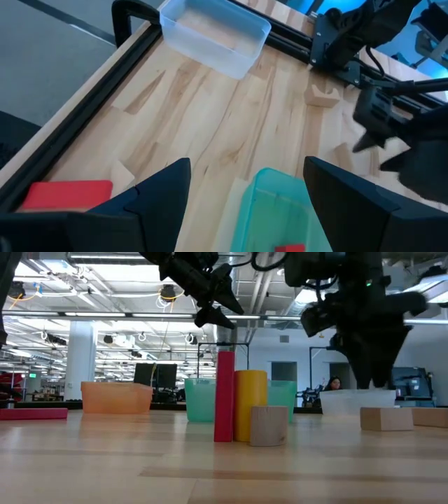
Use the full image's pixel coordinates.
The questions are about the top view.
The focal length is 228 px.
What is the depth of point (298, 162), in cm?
39.0
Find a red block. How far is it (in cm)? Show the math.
Location: (67, 194)
Opposite edges: (25, 198), (110, 195)
Size in pixels = √((110 - 25)² + (198 - 195)²) = 85 px
Real size ≈ 9.4 cm
Distance = focal length × real size / size in pixels = 228 × 9.4 / 85 = 25.2 cm
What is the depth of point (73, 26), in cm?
144.3
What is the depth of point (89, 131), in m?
0.319
